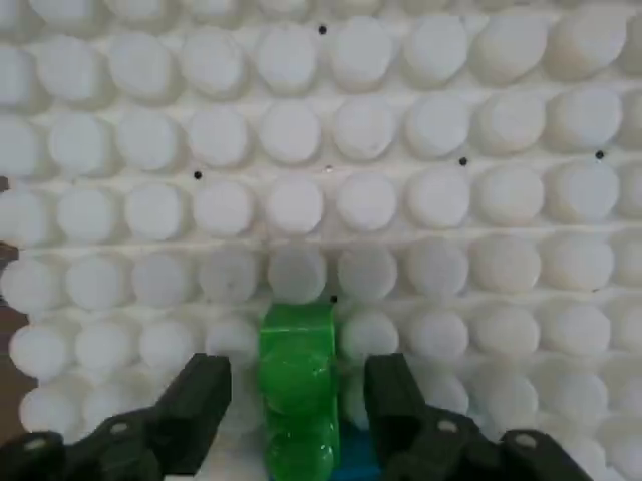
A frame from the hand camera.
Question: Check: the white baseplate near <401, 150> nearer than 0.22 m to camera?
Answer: Yes

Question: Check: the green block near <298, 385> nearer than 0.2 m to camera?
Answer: Yes

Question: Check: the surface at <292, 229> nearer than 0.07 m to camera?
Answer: No

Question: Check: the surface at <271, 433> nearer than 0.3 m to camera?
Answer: Yes

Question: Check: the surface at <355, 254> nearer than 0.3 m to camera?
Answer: Yes

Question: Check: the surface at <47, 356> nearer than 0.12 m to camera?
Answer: No

